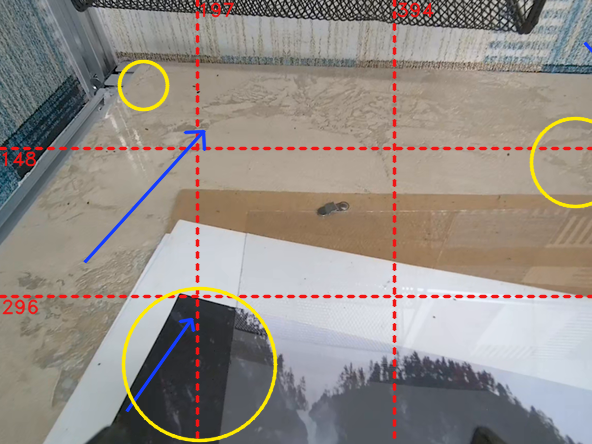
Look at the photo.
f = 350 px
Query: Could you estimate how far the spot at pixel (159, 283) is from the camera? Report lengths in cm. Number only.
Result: 20.0
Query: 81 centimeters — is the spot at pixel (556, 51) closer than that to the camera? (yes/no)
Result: Yes.
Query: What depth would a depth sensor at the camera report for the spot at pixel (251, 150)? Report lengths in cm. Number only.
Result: 28.9
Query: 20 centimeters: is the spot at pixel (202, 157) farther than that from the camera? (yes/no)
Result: Yes.
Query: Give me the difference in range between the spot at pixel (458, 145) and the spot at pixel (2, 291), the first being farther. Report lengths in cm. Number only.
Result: 8.0
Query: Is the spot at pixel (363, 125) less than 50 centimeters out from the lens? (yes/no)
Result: Yes.
